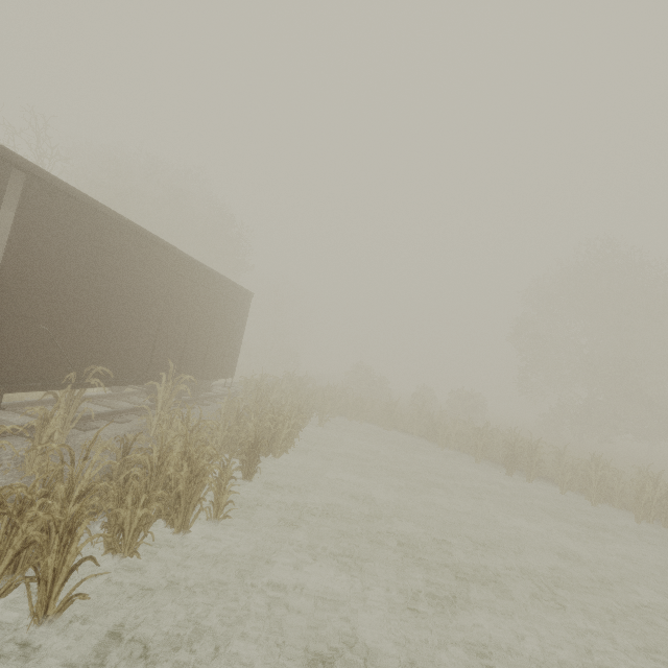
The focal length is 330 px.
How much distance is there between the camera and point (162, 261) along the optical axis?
8.55 metres

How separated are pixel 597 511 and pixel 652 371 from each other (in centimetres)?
2476

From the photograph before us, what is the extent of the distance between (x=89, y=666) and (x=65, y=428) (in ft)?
14.8

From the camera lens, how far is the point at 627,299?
2705cm

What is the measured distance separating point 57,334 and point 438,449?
54.8ft

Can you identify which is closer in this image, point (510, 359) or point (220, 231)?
point (220, 231)

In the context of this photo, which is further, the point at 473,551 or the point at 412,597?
the point at 473,551

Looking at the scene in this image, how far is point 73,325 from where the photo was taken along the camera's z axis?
6.48 m

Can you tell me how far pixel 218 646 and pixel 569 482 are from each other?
15.7 m

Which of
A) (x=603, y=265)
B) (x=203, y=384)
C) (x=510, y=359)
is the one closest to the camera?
(x=203, y=384)

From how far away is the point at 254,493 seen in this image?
27.9ft

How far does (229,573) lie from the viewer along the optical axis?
553cm

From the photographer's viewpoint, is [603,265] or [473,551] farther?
[603,265]

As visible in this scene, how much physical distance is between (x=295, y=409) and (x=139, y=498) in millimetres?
9094

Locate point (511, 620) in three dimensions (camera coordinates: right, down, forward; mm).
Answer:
(3105, 4999, 5828)

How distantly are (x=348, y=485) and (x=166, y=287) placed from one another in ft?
25.6

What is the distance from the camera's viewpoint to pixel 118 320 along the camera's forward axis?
7.55m

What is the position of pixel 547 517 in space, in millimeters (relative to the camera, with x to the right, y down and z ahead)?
(7015, 6020, 10977)

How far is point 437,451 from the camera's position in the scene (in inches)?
672

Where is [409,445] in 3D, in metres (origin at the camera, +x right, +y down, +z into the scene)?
(3.92, 5.75, 17.28)

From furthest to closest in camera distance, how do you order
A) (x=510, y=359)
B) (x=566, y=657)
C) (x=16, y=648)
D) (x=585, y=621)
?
(x=510, y=359) → (x=585, y=621) → (x=566, y=657) → (x=16, y=648)

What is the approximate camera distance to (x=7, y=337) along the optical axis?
5406 millimetres

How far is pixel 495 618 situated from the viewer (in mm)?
5801
